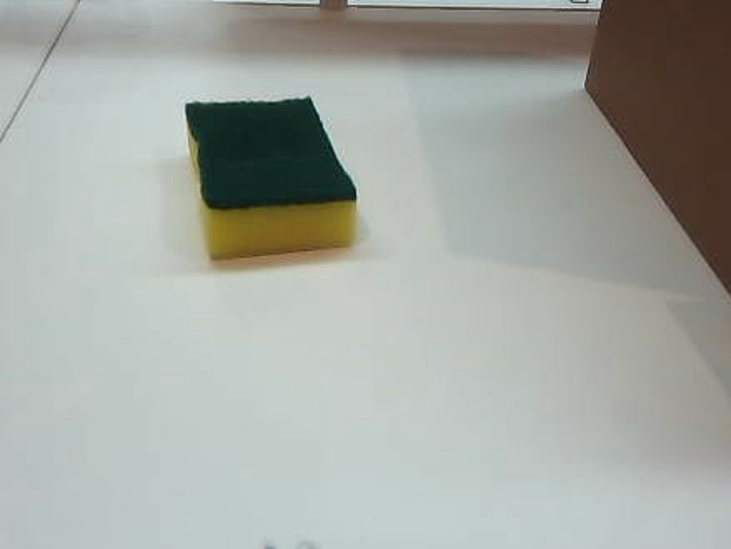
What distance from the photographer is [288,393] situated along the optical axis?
0.282 metres

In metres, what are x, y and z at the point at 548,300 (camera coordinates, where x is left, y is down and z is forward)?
(-0.081, 0.011, 0.335)

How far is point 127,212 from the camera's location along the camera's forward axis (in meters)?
0.372

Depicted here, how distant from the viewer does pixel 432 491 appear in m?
0.251

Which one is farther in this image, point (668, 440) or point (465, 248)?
point (465, 248)

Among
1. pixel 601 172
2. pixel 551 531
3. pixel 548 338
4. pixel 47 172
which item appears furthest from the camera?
pixel 601 172

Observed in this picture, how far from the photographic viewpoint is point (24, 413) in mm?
268

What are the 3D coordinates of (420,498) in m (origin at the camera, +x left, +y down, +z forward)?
(-0.018, 0.074, 0.248)

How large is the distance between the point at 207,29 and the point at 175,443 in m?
0.400

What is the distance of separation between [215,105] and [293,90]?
0.102 m

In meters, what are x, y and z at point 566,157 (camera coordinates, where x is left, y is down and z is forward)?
(-0.118, -0.069, 0.443)

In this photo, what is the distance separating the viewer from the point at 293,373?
29.1 cm

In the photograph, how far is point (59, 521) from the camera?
0.235 meters

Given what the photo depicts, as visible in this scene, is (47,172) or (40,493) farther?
(47,172)

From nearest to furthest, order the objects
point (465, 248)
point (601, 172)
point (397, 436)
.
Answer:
point (397, 436)
point (465, 248)
point (601, 172)

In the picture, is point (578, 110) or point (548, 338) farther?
point (578, 110)

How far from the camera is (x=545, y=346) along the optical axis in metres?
0.311

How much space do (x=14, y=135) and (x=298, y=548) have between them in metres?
0.309

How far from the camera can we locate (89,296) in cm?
32.1

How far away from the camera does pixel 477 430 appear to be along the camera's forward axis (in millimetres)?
273

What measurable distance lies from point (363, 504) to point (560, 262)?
0.551 ft

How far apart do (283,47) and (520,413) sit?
368mm

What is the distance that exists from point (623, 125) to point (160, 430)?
33.2 centimetres
